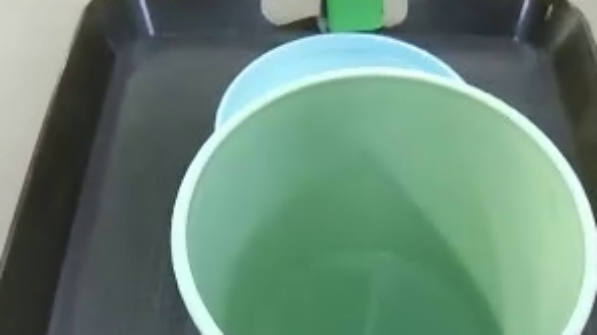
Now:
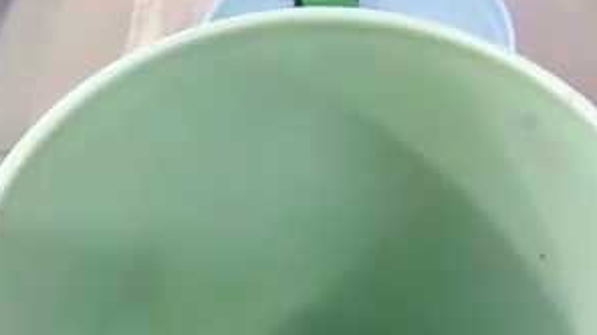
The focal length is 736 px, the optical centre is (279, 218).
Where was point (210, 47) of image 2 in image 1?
moved
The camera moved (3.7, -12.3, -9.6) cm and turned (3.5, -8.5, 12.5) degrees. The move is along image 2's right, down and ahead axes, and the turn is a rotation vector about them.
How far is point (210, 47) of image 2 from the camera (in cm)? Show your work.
Same point in image 1: it moved, so can't triangulate
Depth by eye: about 11.4 cm
